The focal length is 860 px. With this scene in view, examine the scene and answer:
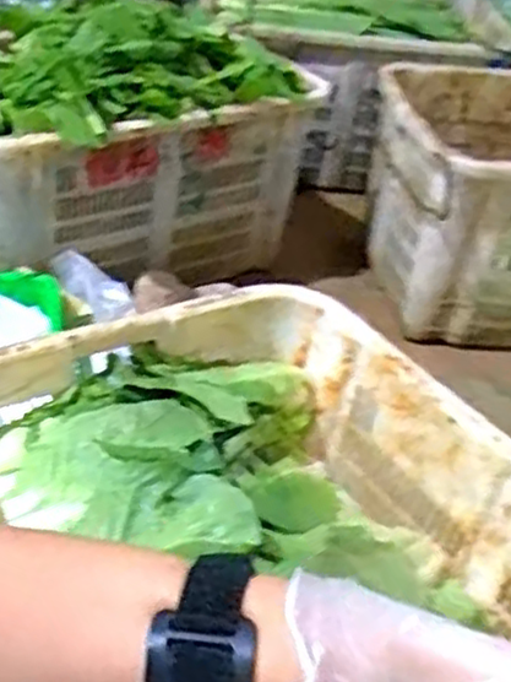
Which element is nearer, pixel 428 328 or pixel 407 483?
pixel 407 483

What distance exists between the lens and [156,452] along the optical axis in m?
0.75

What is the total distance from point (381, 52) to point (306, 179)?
31.0 cm

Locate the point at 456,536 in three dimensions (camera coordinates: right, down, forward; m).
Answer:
(0.192, 0.190, 0.847)

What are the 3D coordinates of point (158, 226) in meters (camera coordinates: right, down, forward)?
(-0.166, -0.194, 1.455)

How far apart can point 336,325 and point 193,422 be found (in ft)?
0.81

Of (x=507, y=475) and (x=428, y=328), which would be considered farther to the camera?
(x=428, y=328)

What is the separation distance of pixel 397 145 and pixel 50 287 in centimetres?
69.0

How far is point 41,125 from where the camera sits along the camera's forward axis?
128.1cm

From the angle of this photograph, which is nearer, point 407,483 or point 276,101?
point 407,483

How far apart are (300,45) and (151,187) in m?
0.63

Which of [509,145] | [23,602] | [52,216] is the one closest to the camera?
[23,602]

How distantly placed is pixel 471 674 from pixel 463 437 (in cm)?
56.8

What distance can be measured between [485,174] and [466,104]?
485 mm

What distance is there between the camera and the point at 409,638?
260 mm

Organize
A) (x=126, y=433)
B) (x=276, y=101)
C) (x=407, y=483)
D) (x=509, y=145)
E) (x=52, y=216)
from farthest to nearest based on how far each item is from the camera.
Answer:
(x=509, y=145), (x=276, y=101), (x=52, y=216), (x=407, y=483), (x=126, y=433)

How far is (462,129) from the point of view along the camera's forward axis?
1828 mm

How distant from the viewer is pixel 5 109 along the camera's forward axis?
1288 millimetres

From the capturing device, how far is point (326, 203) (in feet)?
6.71

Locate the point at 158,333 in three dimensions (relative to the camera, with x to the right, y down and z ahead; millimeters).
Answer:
(-102, -8, 888)

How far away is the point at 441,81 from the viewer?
1.77 m

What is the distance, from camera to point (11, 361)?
77.4cm

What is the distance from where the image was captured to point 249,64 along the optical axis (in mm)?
1468
